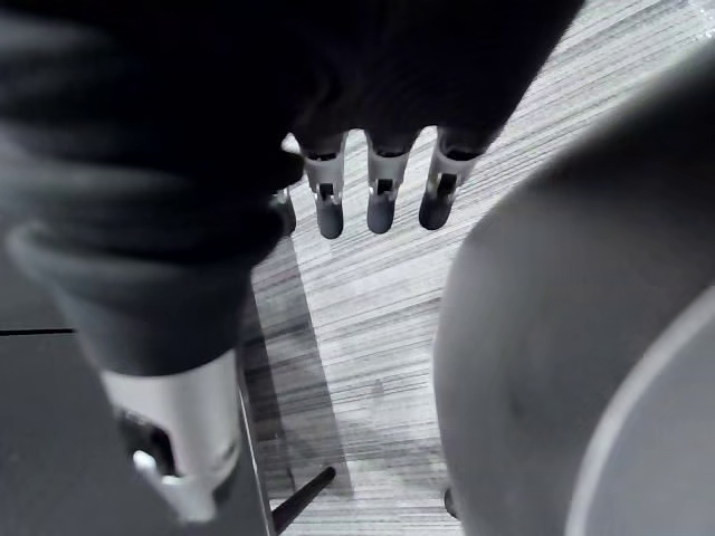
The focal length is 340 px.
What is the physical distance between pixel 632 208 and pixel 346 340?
592mm

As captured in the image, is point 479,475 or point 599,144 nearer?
point 479,475

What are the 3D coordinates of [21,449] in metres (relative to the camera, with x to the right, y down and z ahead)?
(-0.294, 0.150, 0.295)

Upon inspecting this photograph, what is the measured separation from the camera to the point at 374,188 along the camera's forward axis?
0.150 meters

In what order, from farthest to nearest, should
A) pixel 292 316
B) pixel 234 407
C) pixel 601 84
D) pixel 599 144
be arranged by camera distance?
pixel 292 316 > pixel 601 84 > pixel 599 144 > pixel 234 407

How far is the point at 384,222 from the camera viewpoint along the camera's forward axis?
187mm

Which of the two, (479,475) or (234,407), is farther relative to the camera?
(479,475)

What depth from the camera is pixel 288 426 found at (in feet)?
2.379

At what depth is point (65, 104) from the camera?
38 mm

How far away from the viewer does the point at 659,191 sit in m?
0.093

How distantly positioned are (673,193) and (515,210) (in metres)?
0.082

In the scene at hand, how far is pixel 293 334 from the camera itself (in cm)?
72.2

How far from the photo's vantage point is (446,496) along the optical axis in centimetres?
55.8

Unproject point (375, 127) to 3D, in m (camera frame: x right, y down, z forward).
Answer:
(0.006, -0.036, 0.078)

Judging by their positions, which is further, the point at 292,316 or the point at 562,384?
the point at 292,316

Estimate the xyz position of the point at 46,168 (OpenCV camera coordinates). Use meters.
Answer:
(-0.039, -0.015, 0.043)

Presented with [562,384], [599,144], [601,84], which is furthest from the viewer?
[601,84]

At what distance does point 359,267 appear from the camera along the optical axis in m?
0.654

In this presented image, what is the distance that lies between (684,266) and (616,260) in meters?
0.018

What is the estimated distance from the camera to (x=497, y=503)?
0.104m

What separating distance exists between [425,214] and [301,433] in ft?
2.190

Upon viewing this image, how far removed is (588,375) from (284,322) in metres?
0.666

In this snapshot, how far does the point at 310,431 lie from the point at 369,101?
0.729m
